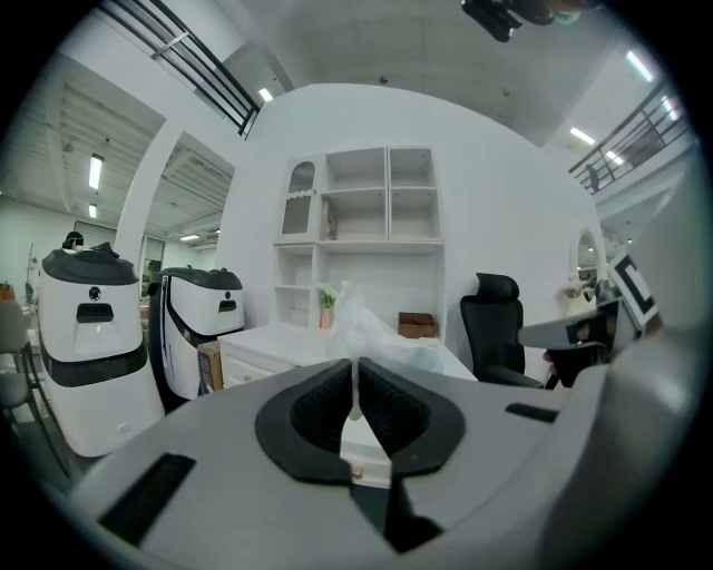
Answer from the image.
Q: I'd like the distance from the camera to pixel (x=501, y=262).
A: ~88.7 cm
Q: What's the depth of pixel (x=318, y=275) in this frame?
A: ~95.8 cm
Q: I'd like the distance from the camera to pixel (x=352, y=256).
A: ~110.3 cm
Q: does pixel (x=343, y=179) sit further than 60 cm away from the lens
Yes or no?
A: yes
